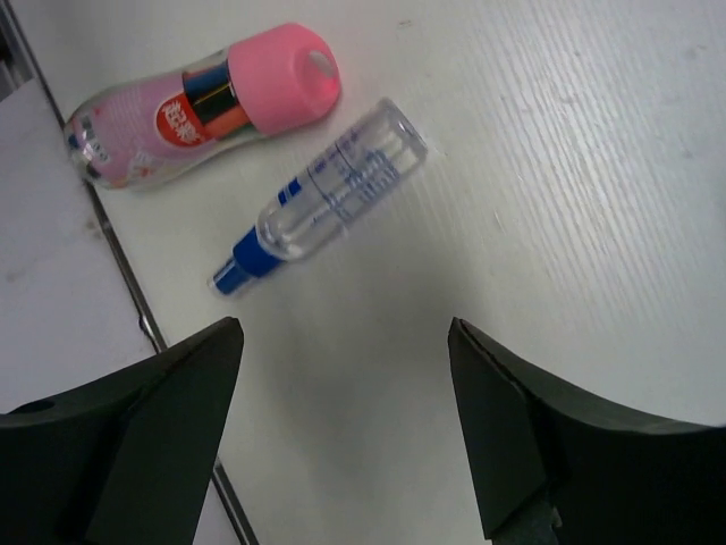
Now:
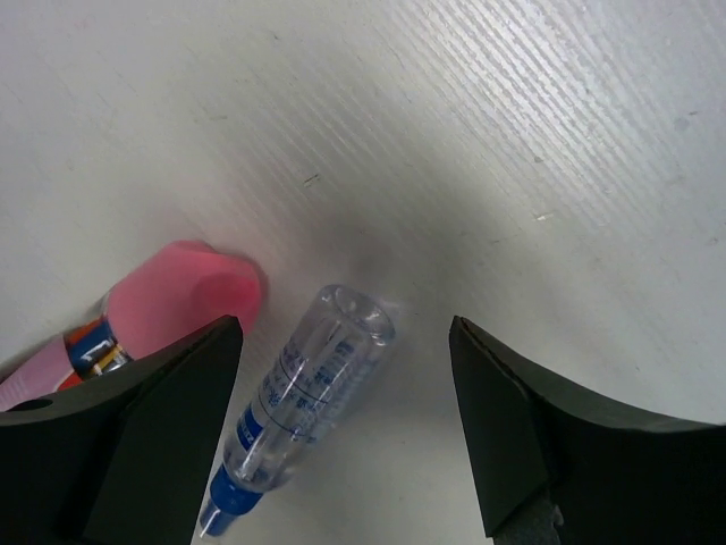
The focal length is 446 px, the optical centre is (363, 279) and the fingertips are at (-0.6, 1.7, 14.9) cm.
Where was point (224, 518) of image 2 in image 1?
[237, 274]
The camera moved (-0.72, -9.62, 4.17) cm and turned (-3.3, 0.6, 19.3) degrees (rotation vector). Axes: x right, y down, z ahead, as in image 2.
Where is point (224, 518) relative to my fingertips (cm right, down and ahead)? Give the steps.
Match in image 1: (237, 274)
Lens distortion: small
With the camera's turn undone = (237, 274) rotated by (3.3, -0.6, -19.3) degrees = (233, 292)
Parallax in y = 292 - 518 = -226 px
Pixels from centre = 292 - 279 = 13 px
Depth = (focal length × move down - pixels from centre × move ahead) / parallax = (446 × (-9.62) - 13 × 4.17) / (-226) = (-4290.52 - 54.21) / (-226) = -4344.73 / (-226) = 19.2 cm
Right of the camera ≈ -6.1 cm
Down from the camera ≈ 10.4 cm
Offset = (right, down, depth) - fingertips = (-6.1, 10.4, 19.2) - (-0.6, 1.7, 14.9) = (-5.5, 8.7, 4.3) cm
Would closing now pinch that exact spot? no
